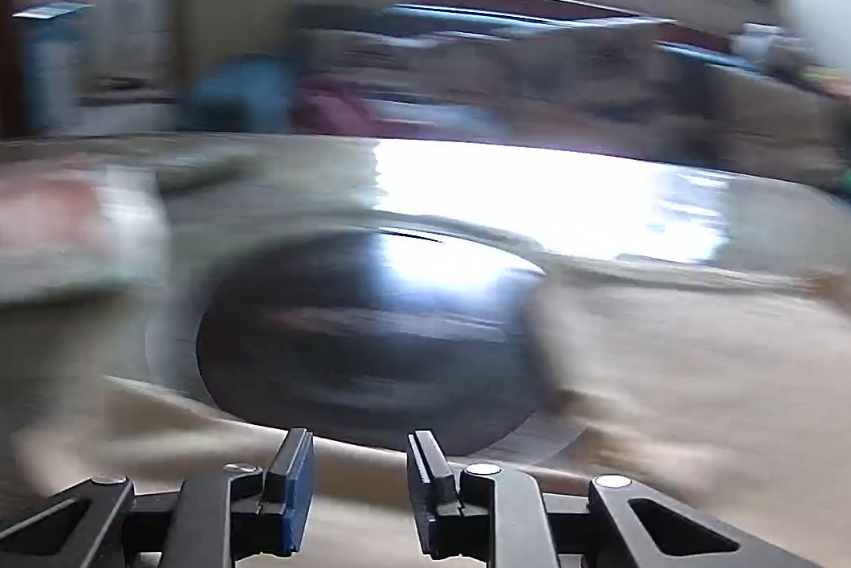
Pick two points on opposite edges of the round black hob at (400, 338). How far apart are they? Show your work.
Real size ≈ 18.7 cm
Opposite edges: (199, 320), (539, 351)
Size in the image = √((539 − 199)² + (351 − 320)²) = 341 px
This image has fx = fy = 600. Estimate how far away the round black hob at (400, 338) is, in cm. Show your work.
Depth = focal length × real size ÷ size in the image = 600 × 18.7 ÷ 341 = 32.9 cm
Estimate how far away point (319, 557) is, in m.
0.192
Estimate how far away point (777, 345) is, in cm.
30.7
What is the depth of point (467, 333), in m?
0.323
